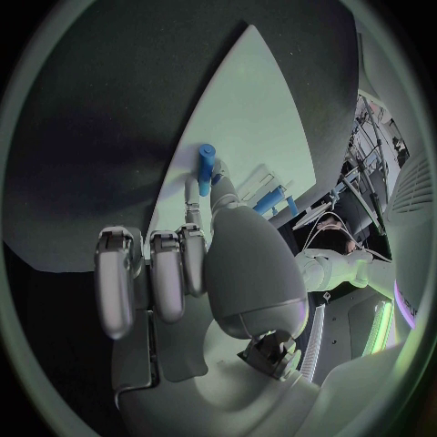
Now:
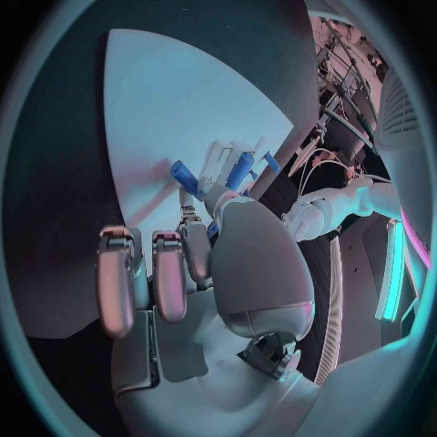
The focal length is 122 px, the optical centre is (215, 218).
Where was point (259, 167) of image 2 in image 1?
[280, 205]
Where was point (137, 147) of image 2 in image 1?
[215, 127]
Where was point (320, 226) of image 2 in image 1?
[319, 281]
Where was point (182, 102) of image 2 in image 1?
[260, 117]
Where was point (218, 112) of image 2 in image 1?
[276, 142]
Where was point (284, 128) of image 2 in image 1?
[309, 181]
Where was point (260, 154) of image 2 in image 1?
[285, 195]
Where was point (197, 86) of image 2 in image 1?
[273, 113]
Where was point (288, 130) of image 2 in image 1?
[310, 184]
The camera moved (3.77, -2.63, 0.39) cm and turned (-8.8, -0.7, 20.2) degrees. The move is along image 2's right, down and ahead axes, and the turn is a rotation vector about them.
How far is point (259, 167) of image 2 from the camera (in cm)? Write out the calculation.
Match in image 1: (280, 205)
Lens distortion: too large to triangulate
Depth ≈ 29.3 cm
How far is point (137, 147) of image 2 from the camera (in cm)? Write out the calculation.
Match in image 1: (215, 127)
Lens distortion: too large to triangulate
Depth ≈ 7.8 cm
